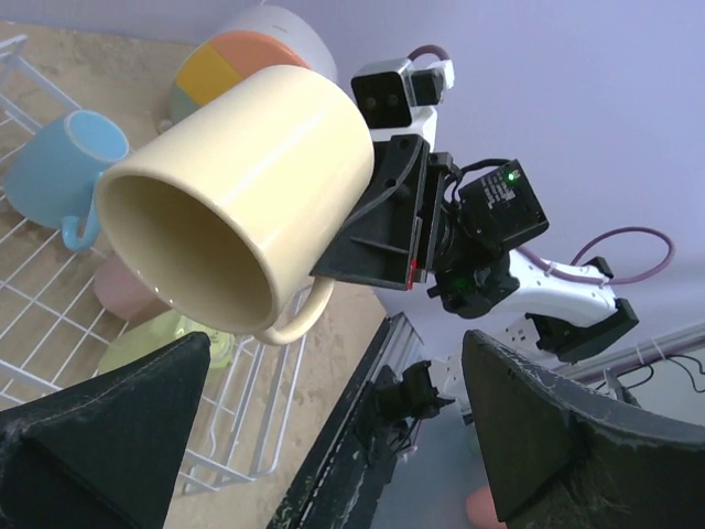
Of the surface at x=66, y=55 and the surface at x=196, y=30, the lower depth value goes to the surface at x=66, y=55.
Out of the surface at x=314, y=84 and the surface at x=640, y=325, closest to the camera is the surface at x=314, y=84.
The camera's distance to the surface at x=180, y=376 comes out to 0.12 metres.
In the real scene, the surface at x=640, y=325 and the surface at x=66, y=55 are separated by 1.11 metres, point to point.
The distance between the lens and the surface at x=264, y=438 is 0.44 metres.
